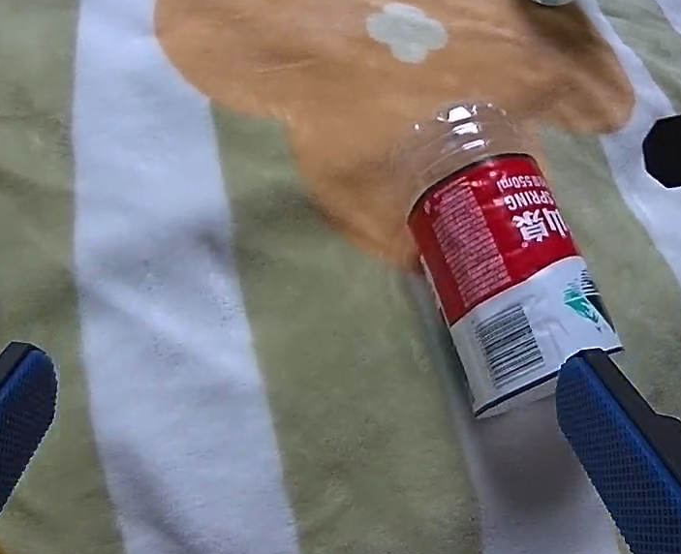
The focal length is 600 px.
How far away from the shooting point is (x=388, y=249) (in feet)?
0.880

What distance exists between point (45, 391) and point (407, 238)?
19.2 centimetres

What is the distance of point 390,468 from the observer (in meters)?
0.228

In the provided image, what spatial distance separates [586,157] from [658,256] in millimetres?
69

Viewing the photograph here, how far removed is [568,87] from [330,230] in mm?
175

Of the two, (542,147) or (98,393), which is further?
(542,147)

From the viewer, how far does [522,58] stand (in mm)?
323

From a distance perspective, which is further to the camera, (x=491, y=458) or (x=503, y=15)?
(x=503, y=15)

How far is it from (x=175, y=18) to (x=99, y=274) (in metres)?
0.155

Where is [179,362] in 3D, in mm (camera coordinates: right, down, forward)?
(-62, 35, 227)

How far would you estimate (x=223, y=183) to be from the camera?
0.260 meters

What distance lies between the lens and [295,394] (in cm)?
23.2

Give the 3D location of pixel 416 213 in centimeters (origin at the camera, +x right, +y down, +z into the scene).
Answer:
(3.1, -2.6, 24.4)

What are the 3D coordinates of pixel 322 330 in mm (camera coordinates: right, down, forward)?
(-7, 22, 246)

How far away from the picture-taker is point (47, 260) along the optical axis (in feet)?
0.758

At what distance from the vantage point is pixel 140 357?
0.224 meters

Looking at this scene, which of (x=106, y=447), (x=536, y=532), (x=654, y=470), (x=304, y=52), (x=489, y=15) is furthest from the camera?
(x=489, y=15)

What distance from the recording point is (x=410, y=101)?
0.986 ft

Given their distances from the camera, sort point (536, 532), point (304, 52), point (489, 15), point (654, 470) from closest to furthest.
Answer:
1. point (654, 470)
2. point (536, 532)
3. point (304, 52)
4. point (489, 15)

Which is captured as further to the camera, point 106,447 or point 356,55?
point 356,55

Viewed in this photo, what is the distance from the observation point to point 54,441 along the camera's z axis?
202 millimetres

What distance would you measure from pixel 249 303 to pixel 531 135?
0.177m

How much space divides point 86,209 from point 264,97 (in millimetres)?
104
